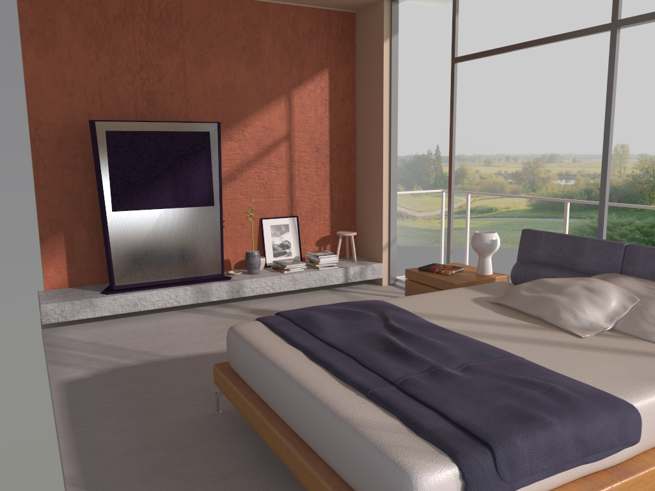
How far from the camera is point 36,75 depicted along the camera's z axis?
5.14 metres

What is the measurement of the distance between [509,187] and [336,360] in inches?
832

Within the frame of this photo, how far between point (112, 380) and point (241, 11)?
3.99 m

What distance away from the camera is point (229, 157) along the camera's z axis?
611cm

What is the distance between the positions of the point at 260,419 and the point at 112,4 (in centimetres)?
442

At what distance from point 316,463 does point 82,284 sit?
13.4ft

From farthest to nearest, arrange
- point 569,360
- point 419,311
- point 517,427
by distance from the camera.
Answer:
point 419,311 > point 569,360 > point 517,427

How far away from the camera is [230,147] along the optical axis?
240 inches

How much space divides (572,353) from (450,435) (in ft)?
3.67

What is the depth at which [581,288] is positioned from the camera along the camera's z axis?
3.28m

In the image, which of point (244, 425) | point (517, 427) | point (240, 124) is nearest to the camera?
point (517, 427)

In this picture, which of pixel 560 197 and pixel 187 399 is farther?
pixel 560 197

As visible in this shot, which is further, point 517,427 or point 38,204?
point 38,204

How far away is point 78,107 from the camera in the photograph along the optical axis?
5.34m

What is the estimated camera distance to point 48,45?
16.9 ft

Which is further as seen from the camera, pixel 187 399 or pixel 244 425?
pixel 187 399

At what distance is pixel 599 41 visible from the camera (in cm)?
2091

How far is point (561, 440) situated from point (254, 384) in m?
1.49

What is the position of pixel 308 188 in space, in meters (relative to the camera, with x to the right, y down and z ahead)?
(-0.22, -0.67, 6.61)

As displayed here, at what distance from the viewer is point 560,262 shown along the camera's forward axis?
3.96 m

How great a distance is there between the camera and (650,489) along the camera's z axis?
2246mm

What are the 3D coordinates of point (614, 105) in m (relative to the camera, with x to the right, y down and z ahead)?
(2.03, -0.99, 4.01)

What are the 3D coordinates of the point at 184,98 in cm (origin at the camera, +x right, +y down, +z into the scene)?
(-146, -151, 580)
